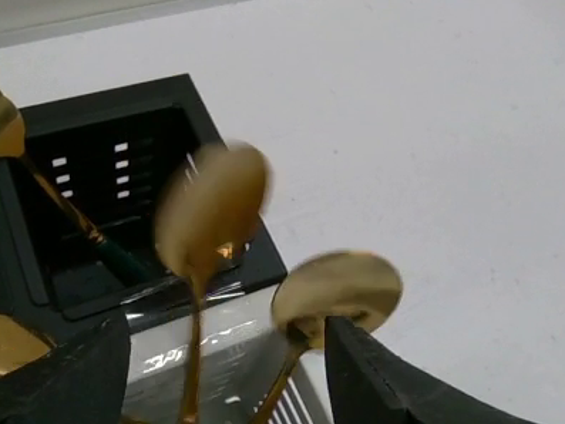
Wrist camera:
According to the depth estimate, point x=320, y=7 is 0.498 m from the camera.
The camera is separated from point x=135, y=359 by 0.182 m.
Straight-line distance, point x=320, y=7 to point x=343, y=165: 0.164 m.
